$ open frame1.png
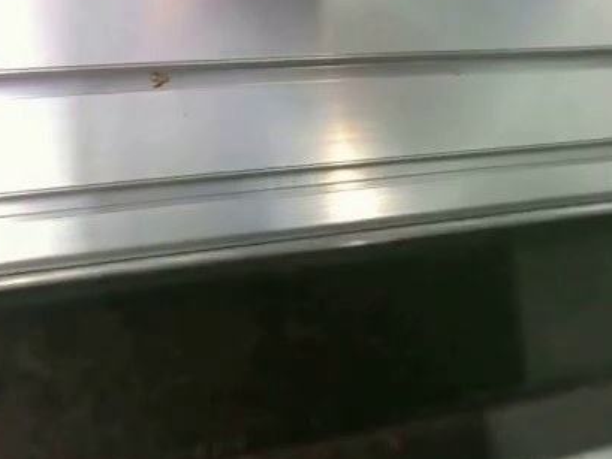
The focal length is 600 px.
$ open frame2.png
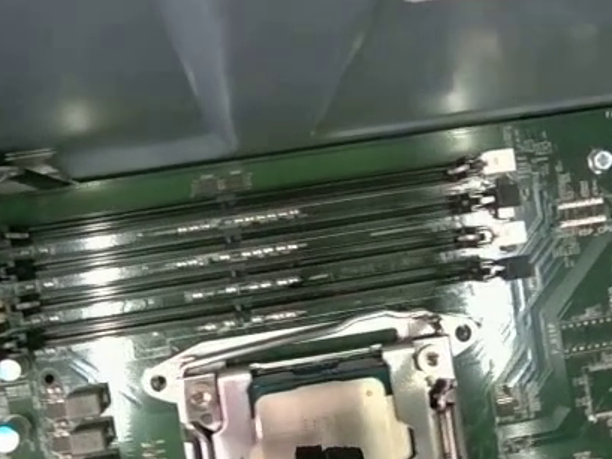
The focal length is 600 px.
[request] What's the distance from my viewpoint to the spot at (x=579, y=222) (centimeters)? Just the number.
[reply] 18.9
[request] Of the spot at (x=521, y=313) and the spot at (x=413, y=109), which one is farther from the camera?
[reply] spot at (x=521, y=313)
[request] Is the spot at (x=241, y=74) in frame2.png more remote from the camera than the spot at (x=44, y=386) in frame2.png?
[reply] no
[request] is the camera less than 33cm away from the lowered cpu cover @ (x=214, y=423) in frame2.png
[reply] yes
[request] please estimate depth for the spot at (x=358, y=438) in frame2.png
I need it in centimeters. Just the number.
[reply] 17.4
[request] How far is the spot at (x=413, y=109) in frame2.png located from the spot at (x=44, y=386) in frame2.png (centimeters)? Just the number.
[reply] 13.3
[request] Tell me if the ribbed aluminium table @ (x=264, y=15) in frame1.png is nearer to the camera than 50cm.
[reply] yes
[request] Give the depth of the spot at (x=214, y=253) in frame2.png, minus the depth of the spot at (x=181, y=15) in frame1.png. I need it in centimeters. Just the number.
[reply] -3.4
